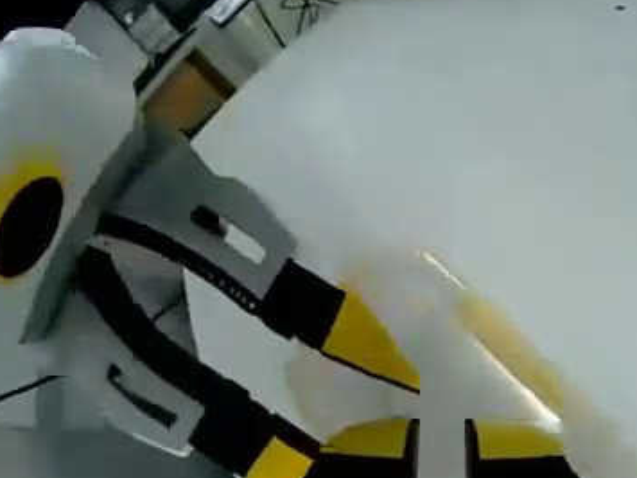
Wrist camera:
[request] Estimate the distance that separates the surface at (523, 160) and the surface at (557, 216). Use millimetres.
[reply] 57 mm
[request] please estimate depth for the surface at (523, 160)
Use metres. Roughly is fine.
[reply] 0.25 m
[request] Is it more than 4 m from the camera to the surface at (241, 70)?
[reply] no
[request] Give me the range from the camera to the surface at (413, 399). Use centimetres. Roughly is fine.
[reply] 22 cm
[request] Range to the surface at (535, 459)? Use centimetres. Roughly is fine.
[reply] 7 cm
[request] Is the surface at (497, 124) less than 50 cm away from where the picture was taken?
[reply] yes
